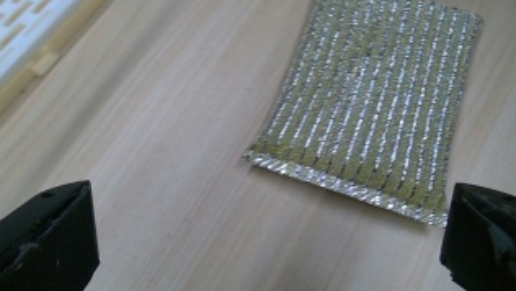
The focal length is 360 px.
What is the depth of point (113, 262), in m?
0.17
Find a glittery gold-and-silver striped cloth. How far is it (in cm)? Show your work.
Pixel: (355, 136)
Edges: (291, 64), (455, 120)
Size in the image = sqrt((455 - 291)^2 + (120 - 64)^2) = 173 px
Real size ≈ 9.1 cm
Distance from the camera = focal length * real size / size in the image = 360 * 9.1 / 173 = 18.9 cm
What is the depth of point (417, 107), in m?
0.19
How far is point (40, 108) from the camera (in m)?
0.20
